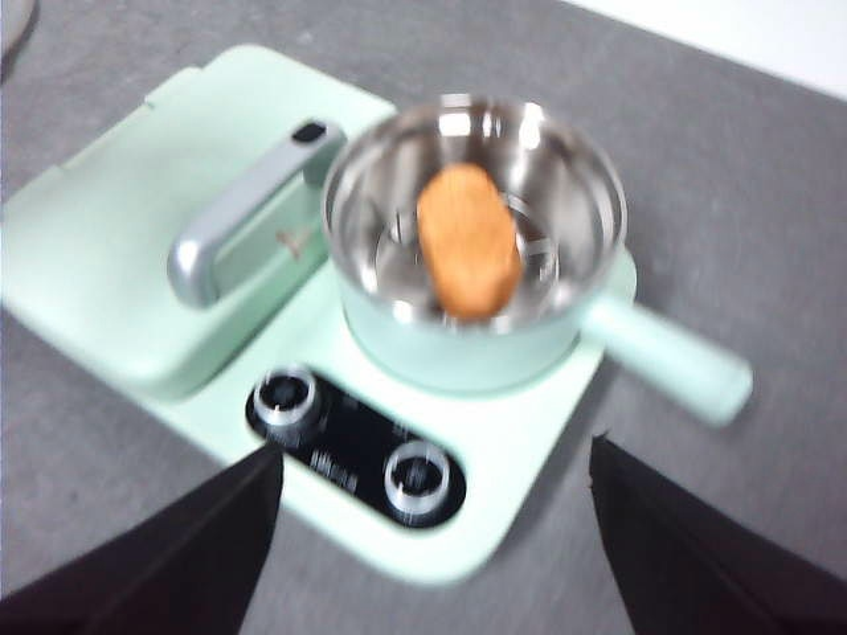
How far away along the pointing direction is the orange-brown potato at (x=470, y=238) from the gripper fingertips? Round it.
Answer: 0.19 m
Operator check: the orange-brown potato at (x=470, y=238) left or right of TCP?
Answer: right
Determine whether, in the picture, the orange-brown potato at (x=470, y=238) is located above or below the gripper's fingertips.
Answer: above
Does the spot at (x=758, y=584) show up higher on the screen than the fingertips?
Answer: no
